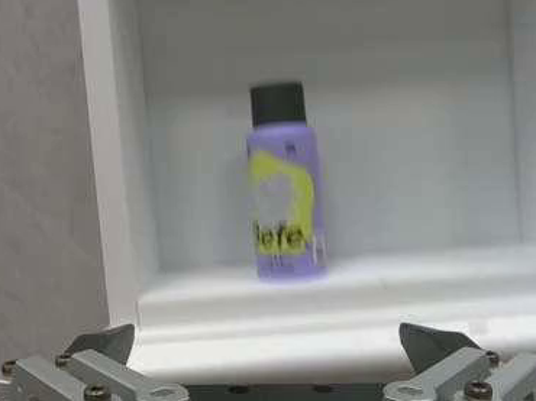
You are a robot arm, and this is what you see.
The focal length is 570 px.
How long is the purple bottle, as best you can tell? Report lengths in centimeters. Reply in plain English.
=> About 11.5 centimeters.
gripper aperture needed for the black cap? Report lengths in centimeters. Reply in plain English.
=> 3.0 centimeters, roughly.
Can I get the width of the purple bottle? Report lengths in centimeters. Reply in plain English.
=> 4.1 centimeters
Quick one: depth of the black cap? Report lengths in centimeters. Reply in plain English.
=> It's 33.6 centimeters away.
